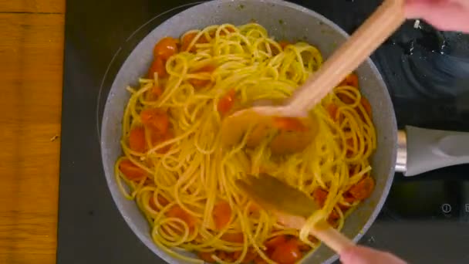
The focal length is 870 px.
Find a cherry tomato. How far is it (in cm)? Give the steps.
Pixel: (155, 120)
Edge pixels: (142, 110), (167, 127)
Size in pixels = sqrt((167 - 142)**2 + (127 - 110)**2) = 30 px
Real size ~ 3.0 cm
Depth = focal length * real size / size in pixels = 870 * 3.0 / 30 = 87.0 cm
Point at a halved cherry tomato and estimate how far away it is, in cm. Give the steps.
Pixel: (288, 124)
Edge pixels: (273, 121), (307, 128)
Size in pixels = sqrt((307 - 273)**2 + (128 - 121)**2) = 35 px
Real size ~ 3.1 cm
Depth = focal length * real size / size in pixels = 870 * 3.1 / 35 = 77.1 cm
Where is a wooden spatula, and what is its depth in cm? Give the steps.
Pixel: (291, 208)
Edge pixels: (247, 177), (349, 247)
Size in pixels = sqrt((349 - 247)**2 + (247 - 177)**2) = 124 px
Real size ~ 10.9 cm
Depth = focal length * real size / size in pixels = 870 * 10.9 / 124 = 76.5 cm
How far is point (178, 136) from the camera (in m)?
0.86
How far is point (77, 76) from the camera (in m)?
0.90
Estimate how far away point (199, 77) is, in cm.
87.2
